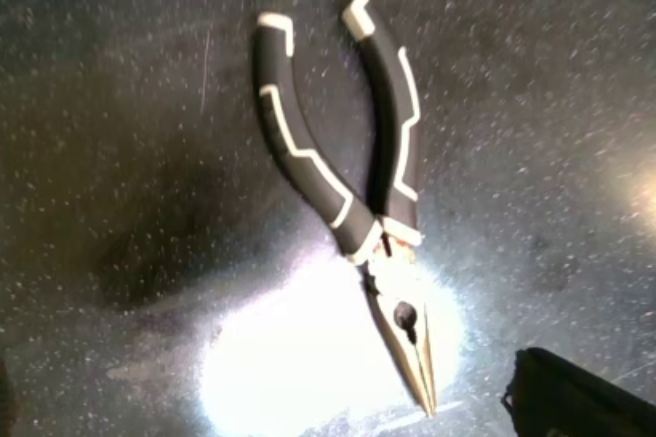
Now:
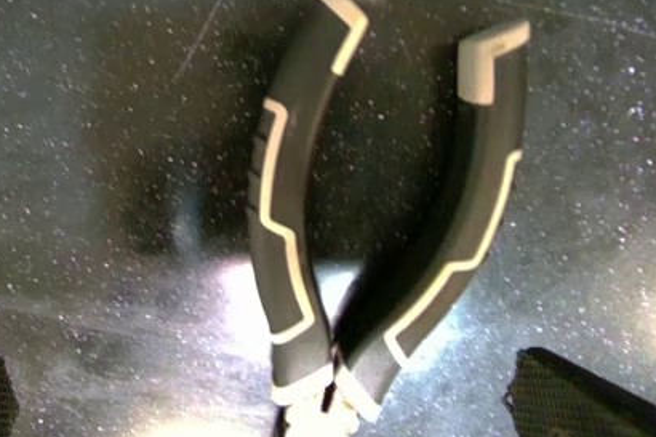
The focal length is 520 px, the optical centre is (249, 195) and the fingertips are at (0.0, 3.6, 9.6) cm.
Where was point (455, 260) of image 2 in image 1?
[405, 120]
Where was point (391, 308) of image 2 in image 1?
[390, 169]
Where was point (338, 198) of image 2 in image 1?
[326, 130]
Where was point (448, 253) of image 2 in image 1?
[399, 118]
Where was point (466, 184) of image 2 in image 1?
[387, 82]
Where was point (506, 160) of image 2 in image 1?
[398, 56]
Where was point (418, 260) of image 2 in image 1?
[387, 136]
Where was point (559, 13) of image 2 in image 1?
out of view
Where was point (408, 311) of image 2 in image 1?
[399, 163]
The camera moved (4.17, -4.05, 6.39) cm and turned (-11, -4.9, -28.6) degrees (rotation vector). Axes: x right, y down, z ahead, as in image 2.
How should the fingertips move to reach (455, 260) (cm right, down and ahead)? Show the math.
In image 1: (405, 120)
Lens distortion: small
Corrected for the turn = (405, 120) rotated by (11, 4.9, 28.6) degrees = (503, 117)
Disparity in y = 117 - 260 = -143 px
Pixels from centre = 117 - 195 = -78 px
Depth = (focal length * move down - pixels from centre * move ahead) / disparity = (520 * (-4.05) - (-78) * 6.39) / (-143) = (-2106 - (-498.42)) / (-143) = -1607.58 / (-143) = 11.2 cm
Right of the camera = (x - centre x) * depth / focal length = (455 - 249) * 11.2 / 520 = 4.4 cm
Down from the camera = (y - centre y) * depth / focal length = (260 - 195) * 11.2 / 520 = 1.4 cm
Offset = (right, down, depth) - fingertips = (4.4, 1.4, 11.2) - (0.0, 3.6, 9.6) = (4.4, -2.2, 1.6) cm
Between the fingers? no
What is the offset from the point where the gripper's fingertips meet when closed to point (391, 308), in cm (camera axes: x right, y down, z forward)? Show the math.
In image 1: (390, 169)
Lens distortion: small
Corrected for the turn = (390, 169) rotated by (11, 4.9, 28.6) degrees = (460, 155)
Disparity in y = 155 - 308 = -153 px
Pixels from centre = 155 - 195 = -40 px
Depth = (focal length * move down - pixels from centre * move ahead) / disparity = (520 * (-4.05) - (-40) * 6.39) / (-153) = (-2106 - (-255.6)) / (-153) = -1850.4 / (-153) = 12.1 cm
Right of the camera = (x - centre x) * depth / focal length = (391 - 249) * 12.1 / 520 = 3.3 cm
Down from the camera = (y - centre y) * depth / focal length = (308 - 195) * 12.1 / 520 = 2.6 cm
Offset = (right, down, depth) - fingertips = (3.3, 2.6, 12.1) - (0.0, 3.6, 9.6) = (3.3, -1.0, 2.5) cm
Between the fingers? no
